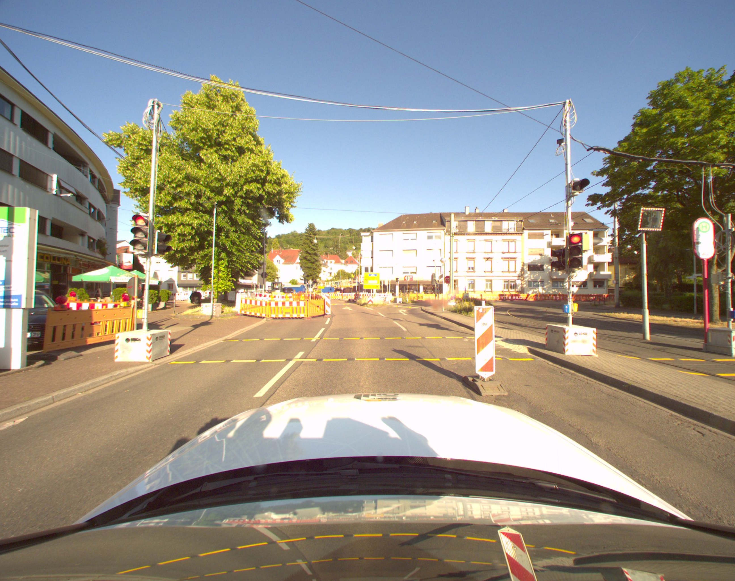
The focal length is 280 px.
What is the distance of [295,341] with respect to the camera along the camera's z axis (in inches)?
329

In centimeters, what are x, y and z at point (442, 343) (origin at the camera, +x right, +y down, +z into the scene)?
(201, 155, 788)

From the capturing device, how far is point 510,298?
40.8m

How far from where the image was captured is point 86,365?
5650 mm

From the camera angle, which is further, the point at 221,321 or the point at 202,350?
the point at 221,321

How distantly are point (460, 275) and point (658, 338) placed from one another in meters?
38.3

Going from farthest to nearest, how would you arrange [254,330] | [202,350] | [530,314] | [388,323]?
1. [530,314]
2. [388,323]
3. [254,330]
4. [202,350]

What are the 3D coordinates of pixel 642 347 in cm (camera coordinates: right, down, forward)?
(787, 168, 802)

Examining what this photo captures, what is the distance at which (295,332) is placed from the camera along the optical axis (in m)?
10.5

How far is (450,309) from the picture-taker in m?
19.5

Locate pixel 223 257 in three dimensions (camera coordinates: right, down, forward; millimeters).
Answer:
(-8927, -1877, 16503)

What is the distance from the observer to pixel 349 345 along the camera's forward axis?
306 inches

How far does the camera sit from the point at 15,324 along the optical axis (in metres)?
5.23

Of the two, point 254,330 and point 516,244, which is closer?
point 254,330

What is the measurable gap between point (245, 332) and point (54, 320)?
5283 millimetres

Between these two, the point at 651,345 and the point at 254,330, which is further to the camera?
the point at 254,330

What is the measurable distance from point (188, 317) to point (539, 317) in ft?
64.8

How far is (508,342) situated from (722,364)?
4.23 meters

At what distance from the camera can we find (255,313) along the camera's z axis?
52.0ft

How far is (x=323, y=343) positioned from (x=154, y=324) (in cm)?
921

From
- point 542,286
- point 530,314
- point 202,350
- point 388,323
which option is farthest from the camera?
point 542,286

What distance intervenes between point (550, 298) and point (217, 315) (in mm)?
42984

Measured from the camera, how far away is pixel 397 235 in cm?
4925
